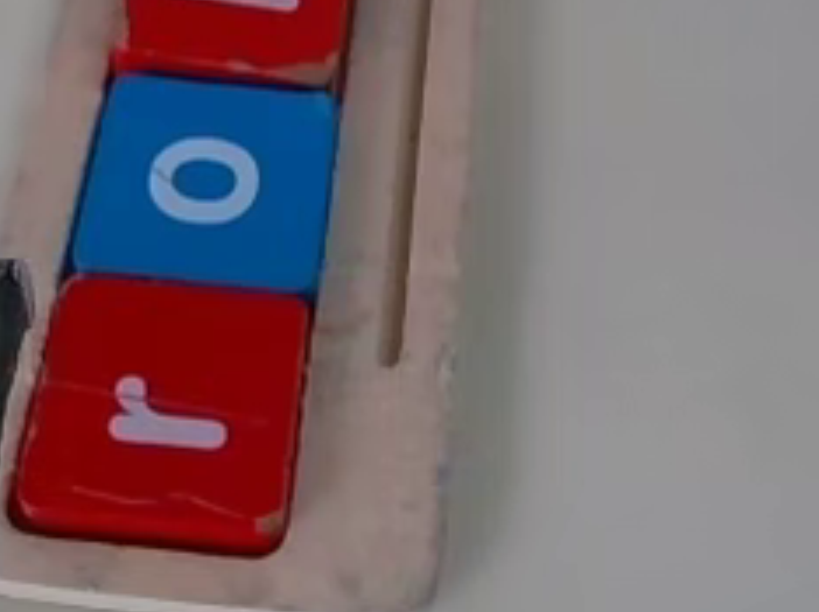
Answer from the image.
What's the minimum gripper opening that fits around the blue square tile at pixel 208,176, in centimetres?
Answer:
3.1 centimetres
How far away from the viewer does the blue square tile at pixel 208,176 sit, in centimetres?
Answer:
17.8 centimetres
